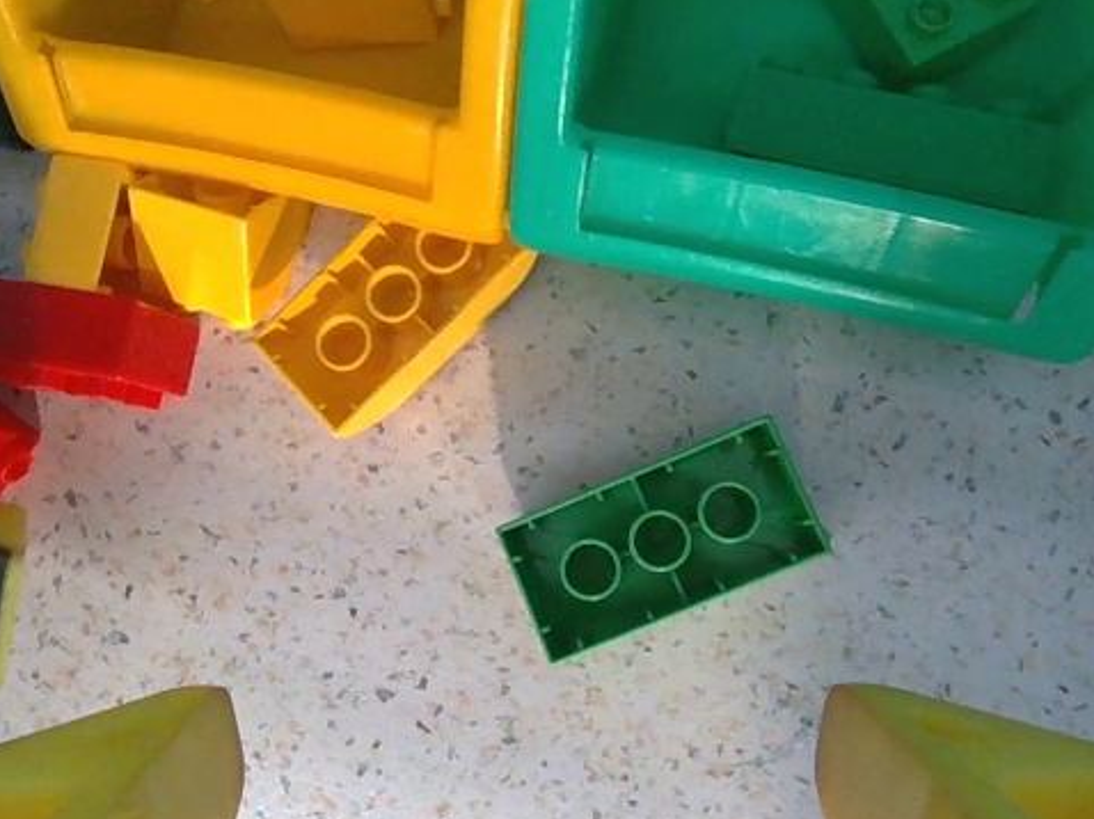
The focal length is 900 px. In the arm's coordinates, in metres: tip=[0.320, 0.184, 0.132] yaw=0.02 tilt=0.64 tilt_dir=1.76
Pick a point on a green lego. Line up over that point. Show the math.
Green lego: at (667, 536)
Going straight down, the gripper lands at: (582, 643)
Offset right in the image ≈ 0.019 m
Offset up in the image ≈ 0.023 m
Image right, in the arm's axes = (cos(yaw), sin(yaw)) = (cos(0.02), sin(0.02)) = (1.000, 0.020)
Image up, in the arm's axes = (-sin(yaw), cos(yaw)) = (-0.020, 1.000)
Move = offset right × image right + offset up × image up = 0.019 × (1.000, 0.020) + 0.023 × (-0.020, 1.000) = (0.019, 0.023) m
New position = tip + move = (0.320, 0.184) + (0.019, 0.023) = (0.339, 0.207) m
Distance to move = √(0.019² + 0.023²) = 0.030 m
Lined up already (within 0.02 m)? 0.030 ≥ 0.02, so no
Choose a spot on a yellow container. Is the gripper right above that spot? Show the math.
Yellow container: at (259, 117)
Going straight down, the gripper lands at: (582, 643)
Offset right in the image ≈ -0.066 m
Offset up in the image ≈ 0.112 m
Image right, in the arm's axes = (cos(yaw), sin(yaw)) = (cos(0.02), sin(0.02)) = (1.000, 0.020)
Image up, in the arm's axes = (-sin(yaw), cos(yaw)) = (-0.020, 1.000)
Move = offset right × image right + offset up × image up = -0.066 × (1.000, 0.020) + 0.112 × (-0.020, 1.000) = (-0.068, 0.111) m
New position = tip + move = (0.320, 0.184) + (-0.068, 0.111) = (0.252, 0.295) m
Distance to move = √((-0.068)² + 0.111²) = 0.130 m
Lined up (within 0.02 m)? 0.130 ≥ 0.02, so no
